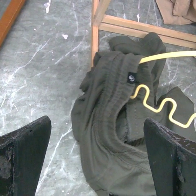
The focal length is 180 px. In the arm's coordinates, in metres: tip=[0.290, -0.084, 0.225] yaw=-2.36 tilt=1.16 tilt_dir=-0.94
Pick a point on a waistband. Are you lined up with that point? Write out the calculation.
Waistband: pixel (105, 114)
Where the gripper would land if it went straight down: (64, 133)
Error right in the picture: about 0.052 m
Error up in the picture: about 0.026 m
Picture right, in the arm's axes = (cos(yaw), sin(yaw)) = (cos(-2.36), sin(-2.36)) = (-0.710, -0.704)
Picture up, in the arm's axes = (-sin(yaw), cos(yaw)) = (0.704, -0.710)
Move = error right * picture right + error up * picture up = 0.052 * (-0.710, -0.704) + 0.026 * (0.704, -0.710) = (-0.019, -0.055) m
Target = tip + move = (0.290, -0.084) + (-0.019, -0.055) = (0.271, -0.139) m
Distance to move = sqrt((-0.019)^2 + (-0.055)^2) = 0.058 m
Lined up (within 0.02 m)? 0.058 >= 0.02, so no
